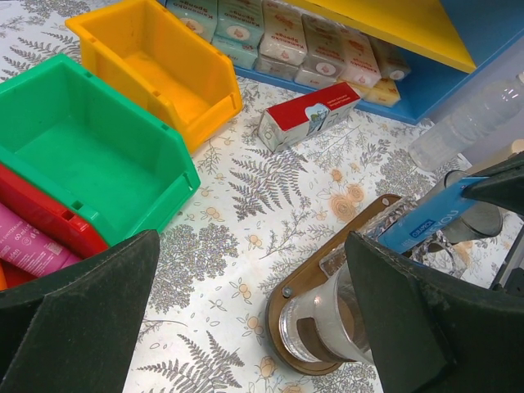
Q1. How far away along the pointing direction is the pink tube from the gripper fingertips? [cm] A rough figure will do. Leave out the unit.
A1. 5

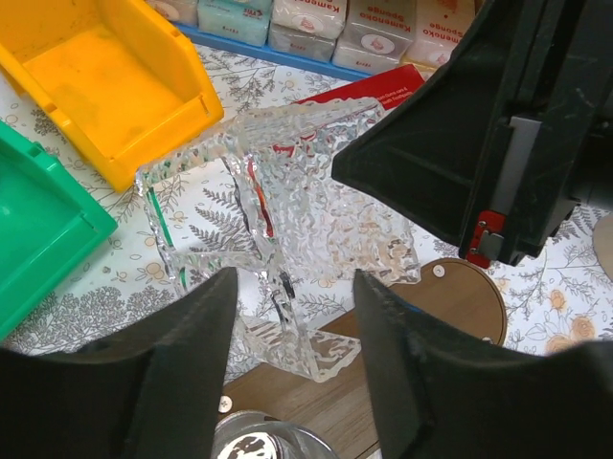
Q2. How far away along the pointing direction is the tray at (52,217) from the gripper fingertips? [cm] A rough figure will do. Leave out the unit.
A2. 12

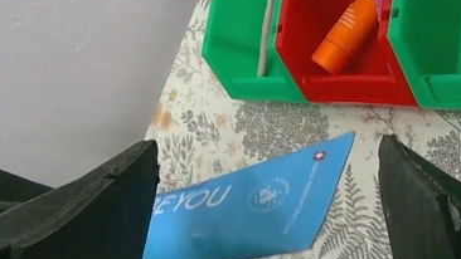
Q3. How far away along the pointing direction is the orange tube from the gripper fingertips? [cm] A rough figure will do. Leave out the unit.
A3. 23

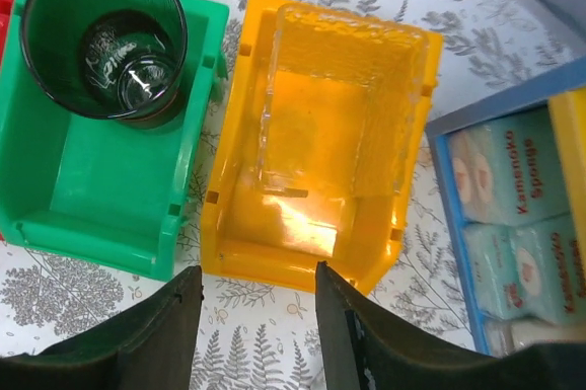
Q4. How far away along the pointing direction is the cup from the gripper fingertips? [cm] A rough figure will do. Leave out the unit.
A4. 16

